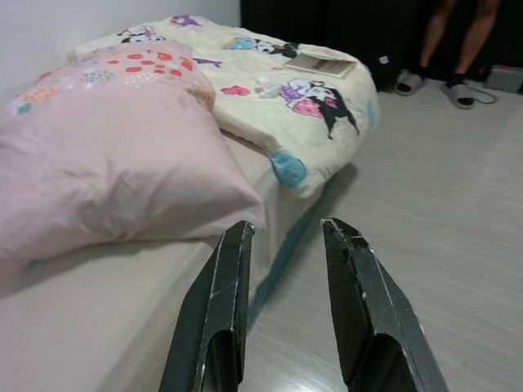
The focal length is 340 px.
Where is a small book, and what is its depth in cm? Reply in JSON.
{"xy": [337, 69], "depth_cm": 105.7}
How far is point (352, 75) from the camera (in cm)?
105.5
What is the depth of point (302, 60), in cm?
110.9
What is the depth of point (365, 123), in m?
1.011
